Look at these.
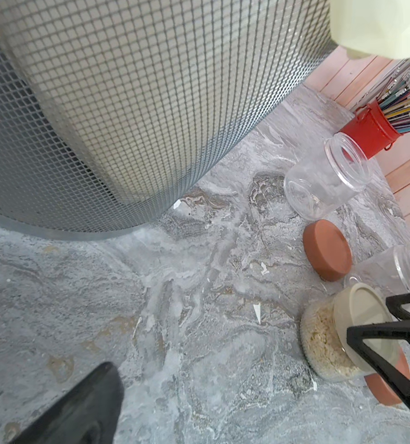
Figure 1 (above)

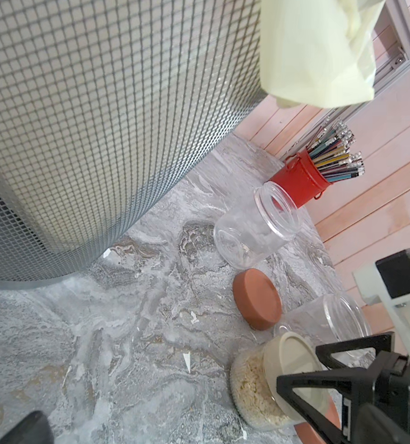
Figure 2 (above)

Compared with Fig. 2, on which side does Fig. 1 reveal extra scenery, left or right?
Left

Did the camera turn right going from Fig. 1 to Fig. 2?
Yes

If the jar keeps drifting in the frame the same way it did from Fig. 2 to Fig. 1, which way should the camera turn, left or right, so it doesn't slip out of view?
Right

